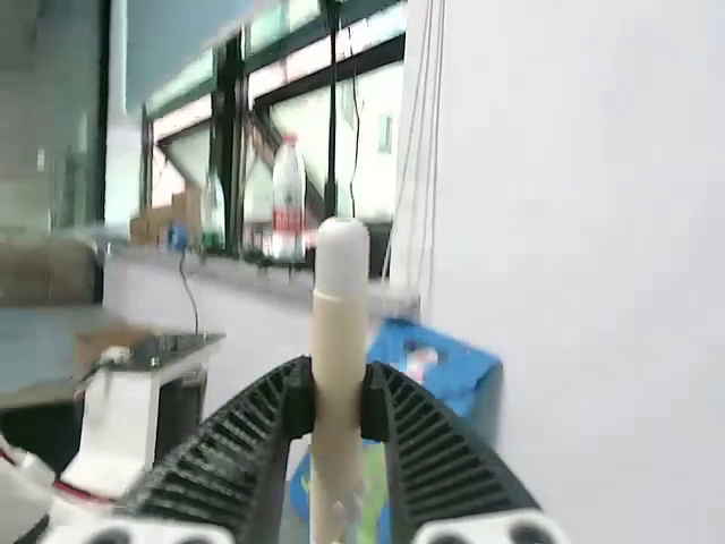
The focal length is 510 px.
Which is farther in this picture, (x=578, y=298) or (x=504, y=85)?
(x=504, y=85)

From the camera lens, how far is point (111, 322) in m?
1.721

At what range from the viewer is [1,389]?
1.076m

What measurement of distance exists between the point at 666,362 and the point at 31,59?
103.04 inches

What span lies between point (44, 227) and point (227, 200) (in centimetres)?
115.3

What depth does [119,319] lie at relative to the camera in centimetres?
172.2

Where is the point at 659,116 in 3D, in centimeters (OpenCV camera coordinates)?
(25.2, -13.8, 45.2)

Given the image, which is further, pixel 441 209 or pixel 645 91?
pixel 441 209

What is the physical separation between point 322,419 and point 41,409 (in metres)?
1.159

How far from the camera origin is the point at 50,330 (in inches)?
62.27

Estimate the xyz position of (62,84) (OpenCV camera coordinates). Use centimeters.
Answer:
(-132.8, -80.3, 218.3)

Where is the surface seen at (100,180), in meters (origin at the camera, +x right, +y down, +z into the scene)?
(-1.179, -0.396, 2.211)

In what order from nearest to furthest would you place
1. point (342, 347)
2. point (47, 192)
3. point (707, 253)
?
point (342, 347) → point (707, 253) → point (47, 192)

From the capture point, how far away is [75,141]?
7.172 ft

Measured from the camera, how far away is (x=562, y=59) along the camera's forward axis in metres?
0.526

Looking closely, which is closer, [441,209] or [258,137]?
[441,209]

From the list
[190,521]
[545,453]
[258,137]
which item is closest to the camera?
[190,521]

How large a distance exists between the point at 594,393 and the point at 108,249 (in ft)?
5.820

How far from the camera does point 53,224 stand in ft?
7.110

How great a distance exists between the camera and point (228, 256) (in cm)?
110.1

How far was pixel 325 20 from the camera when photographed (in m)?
1.110

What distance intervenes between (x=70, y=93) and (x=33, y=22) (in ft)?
1.171

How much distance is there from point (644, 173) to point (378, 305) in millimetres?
342
